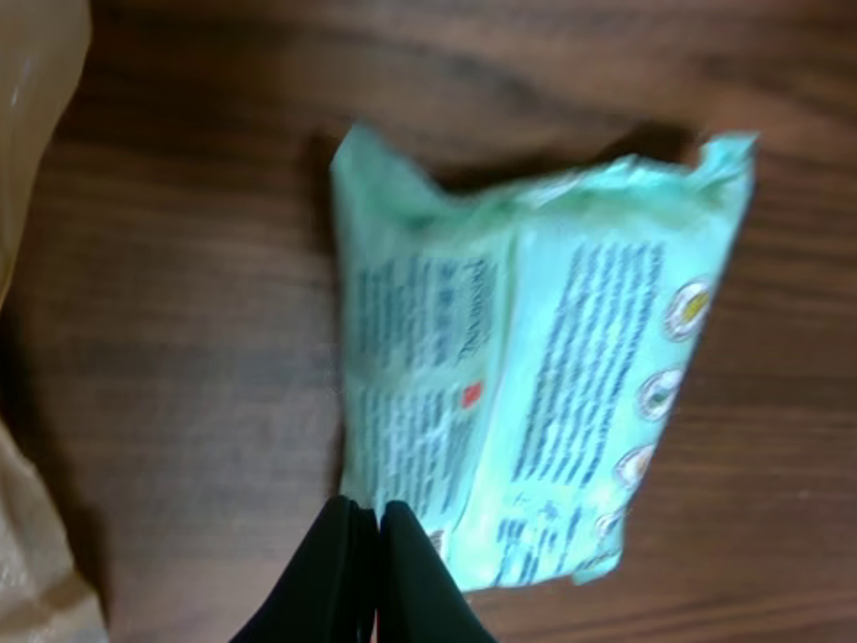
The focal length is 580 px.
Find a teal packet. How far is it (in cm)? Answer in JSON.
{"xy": [531, 286], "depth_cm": 10.4}
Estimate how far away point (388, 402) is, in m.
0.114
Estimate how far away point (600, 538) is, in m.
0.142
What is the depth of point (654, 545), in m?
0.184
